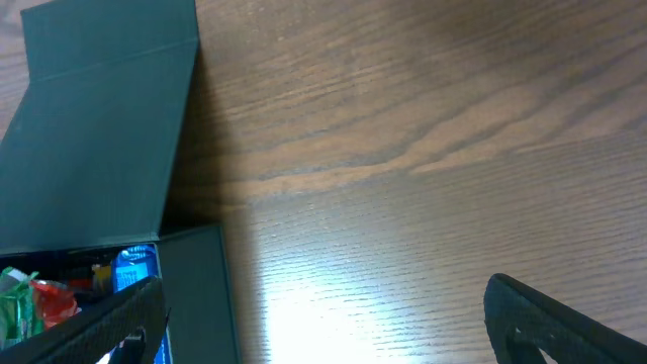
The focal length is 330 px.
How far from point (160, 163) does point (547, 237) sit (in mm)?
286

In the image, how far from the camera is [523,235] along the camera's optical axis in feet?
0.777

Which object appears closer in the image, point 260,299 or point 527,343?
point 527,343

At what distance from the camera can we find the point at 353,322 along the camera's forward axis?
268 mm

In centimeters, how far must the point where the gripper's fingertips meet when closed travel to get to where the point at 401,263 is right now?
17.8

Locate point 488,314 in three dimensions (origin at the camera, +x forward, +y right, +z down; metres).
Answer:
(0.095, 0.049, 0.039)

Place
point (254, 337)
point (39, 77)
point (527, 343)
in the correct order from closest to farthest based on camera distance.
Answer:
point (527, 343) → point (254, 337) → point (39, 77)

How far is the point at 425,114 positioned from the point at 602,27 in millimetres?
127

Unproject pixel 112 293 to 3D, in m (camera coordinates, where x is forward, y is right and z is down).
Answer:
(0.279, -0.178, 0.097)

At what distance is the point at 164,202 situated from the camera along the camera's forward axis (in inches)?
8.84

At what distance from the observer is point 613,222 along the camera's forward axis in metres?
0.223

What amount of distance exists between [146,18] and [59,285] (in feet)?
0.827

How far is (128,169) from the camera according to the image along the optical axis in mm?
247

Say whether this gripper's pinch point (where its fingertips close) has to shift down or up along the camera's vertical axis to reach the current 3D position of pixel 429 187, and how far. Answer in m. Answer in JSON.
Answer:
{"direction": "up", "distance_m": 0.029}

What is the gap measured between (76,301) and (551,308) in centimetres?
33.9

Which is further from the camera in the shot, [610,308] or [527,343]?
[610,308]

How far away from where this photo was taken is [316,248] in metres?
0.274

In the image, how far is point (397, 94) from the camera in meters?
0.255

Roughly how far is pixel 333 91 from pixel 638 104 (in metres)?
0.209

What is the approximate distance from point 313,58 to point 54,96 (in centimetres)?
26.3

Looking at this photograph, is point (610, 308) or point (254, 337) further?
point (254, 337)

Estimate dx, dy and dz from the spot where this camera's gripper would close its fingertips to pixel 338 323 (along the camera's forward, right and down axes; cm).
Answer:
(17.7, 1.5, 8.3)

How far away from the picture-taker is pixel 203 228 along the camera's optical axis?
0.269 m

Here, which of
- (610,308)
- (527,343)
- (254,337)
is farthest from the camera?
(254,337)

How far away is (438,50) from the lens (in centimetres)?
24.7

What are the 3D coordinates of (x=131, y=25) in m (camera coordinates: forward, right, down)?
(0.311, -0.180, -0.148)

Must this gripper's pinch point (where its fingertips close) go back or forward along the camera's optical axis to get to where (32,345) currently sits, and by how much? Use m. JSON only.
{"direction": "back", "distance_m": 0.036}
